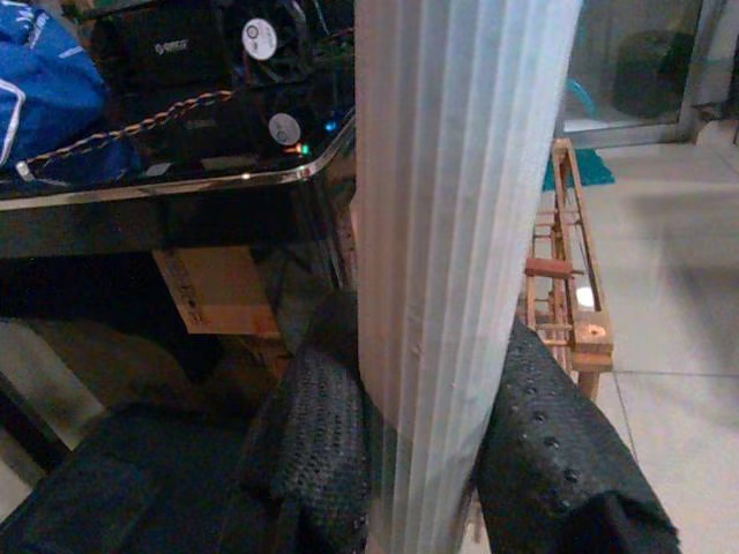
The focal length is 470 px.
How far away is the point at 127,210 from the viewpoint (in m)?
0.44

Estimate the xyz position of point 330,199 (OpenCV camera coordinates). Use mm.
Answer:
(-36, -68, 424)

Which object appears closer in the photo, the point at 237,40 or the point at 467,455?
the point at 467,455

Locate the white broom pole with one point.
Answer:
(456, 232)

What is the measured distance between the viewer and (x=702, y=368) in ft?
3.21

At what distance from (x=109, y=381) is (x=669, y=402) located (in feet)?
3.69

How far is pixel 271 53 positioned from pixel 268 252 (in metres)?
0.35

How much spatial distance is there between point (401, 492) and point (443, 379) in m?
0.03

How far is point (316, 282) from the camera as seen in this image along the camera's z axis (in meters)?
0.45

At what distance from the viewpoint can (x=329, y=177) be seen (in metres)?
0.42

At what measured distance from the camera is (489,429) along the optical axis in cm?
6.8

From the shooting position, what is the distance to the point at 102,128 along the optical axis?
0.66 meters

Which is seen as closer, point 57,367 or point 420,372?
point 420,372

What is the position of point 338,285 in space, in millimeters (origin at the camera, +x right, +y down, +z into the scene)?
(-31, 11, 452)

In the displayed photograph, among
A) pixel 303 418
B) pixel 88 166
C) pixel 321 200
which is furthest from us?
pixel 88 166

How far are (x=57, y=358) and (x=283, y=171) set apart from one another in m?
0.84

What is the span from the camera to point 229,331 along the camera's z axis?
670 millimetres

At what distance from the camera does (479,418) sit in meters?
0.07
